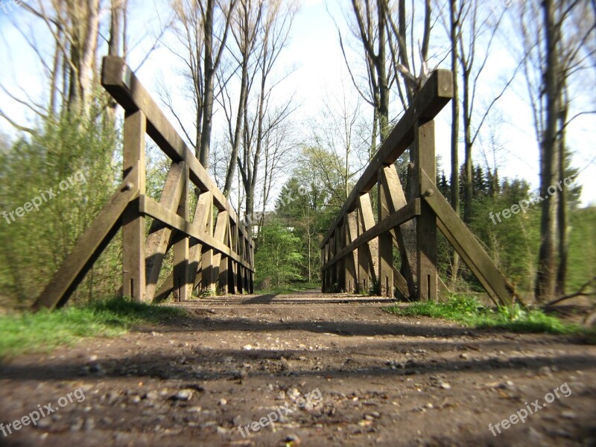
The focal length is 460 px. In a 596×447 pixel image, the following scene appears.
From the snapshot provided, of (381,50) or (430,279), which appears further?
(381,50)

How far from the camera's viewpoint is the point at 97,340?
258 centimetres

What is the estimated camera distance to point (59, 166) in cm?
346

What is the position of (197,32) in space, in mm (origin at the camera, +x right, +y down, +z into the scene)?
(-3424, -6529, 15594)

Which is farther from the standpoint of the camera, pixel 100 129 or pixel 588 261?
pixel 100 129

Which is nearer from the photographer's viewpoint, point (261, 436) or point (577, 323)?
point (261, 436)

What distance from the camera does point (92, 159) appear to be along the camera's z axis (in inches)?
149

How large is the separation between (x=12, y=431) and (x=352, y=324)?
101 inches

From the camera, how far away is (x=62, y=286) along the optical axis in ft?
9.88

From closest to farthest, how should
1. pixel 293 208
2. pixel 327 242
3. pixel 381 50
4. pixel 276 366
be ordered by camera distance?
pixel 276 366, pixel 381 50, pixel 327 242, pixel 293 208

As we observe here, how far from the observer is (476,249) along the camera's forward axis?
3.73 meters

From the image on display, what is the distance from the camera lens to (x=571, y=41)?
221 inches

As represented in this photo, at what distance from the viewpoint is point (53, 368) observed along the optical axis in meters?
1.98

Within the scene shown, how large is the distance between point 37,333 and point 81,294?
167cm

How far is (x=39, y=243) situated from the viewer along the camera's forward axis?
328cm

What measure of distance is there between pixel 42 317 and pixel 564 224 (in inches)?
177

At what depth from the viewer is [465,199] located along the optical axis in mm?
14625

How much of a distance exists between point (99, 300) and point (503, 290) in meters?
3.13

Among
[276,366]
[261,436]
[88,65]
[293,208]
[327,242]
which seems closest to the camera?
[261,436]

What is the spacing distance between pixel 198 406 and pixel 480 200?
6137 mm

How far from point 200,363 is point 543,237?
3.70 meters

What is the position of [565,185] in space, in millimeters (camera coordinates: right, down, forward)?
(2978, -418, 5074)

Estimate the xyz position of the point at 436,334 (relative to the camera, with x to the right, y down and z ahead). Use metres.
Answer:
(0.94, 0.75, 3.08)
